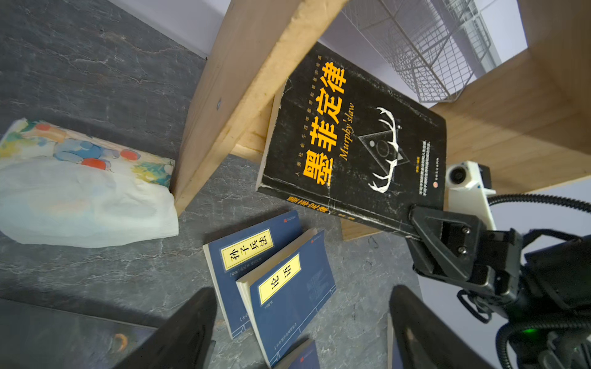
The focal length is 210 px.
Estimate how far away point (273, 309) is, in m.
0.324
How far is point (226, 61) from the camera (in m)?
0.188
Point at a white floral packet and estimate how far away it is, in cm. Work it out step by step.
Position in the image: (80, 185)
Opposite edges: (85, 247), (92, 137)
Size in pixels = √((92 - 85)² + (247 - 137)²) = 110 px
True size ≈ 11.4 cm
Distance from the camera = focal length · true size / size in pixels = 210 · 11.4 / 110 = 21.8 cm
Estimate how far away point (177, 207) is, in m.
0.262
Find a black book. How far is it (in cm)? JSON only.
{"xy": [351, 137], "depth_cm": 19.8}
